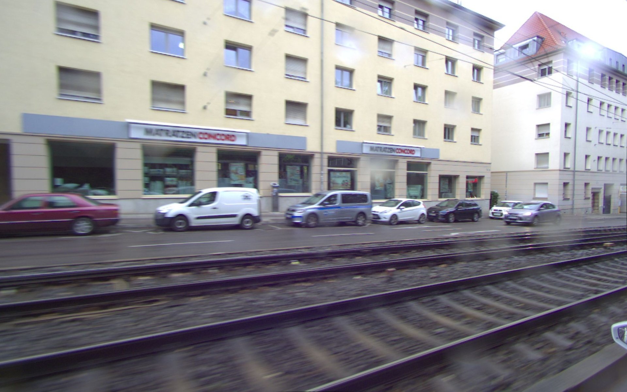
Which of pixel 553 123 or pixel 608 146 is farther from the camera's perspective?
pixel 608 146

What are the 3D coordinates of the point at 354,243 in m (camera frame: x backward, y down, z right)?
(-8.21, 1.12, 0.98)

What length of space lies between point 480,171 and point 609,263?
25.0m

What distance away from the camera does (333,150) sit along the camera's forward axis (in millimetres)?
22093

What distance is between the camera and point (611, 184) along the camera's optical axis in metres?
39.5

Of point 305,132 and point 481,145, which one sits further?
point 481,145

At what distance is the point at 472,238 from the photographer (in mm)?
10442

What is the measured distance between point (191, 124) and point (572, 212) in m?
36.9

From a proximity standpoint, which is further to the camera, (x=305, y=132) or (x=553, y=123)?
(x=553, y=123)

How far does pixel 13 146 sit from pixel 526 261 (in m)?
19.1

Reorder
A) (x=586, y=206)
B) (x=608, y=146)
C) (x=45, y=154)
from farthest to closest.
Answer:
(x=608, y=146), (x=586, y=206), (x=45, y=154)

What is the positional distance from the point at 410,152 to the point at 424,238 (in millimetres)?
17736

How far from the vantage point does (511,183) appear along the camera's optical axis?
1413 inches

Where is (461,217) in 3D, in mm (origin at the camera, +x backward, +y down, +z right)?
(-22529, 1309, 10183)

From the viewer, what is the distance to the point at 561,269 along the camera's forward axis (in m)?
6.70

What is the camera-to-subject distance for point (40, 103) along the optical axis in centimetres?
1422

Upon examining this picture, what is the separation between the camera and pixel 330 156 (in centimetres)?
2181

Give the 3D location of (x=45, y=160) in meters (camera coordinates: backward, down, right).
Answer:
(-14.61, -1.63, -12.29)

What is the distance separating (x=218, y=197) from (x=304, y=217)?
4.26 m

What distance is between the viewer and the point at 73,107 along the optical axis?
14.8m

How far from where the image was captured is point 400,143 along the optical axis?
25233 mm

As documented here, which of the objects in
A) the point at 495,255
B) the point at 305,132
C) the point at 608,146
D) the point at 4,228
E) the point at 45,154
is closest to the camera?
the point at 495,255

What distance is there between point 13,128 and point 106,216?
22.4ft
